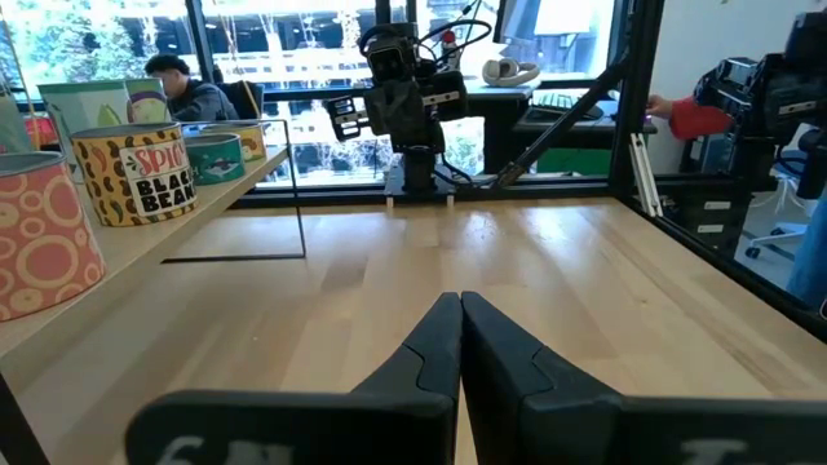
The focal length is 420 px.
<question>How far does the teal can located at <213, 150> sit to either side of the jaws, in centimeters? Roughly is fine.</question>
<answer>left by 18</answer>
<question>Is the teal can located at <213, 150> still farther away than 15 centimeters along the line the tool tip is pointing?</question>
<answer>yes</answer>
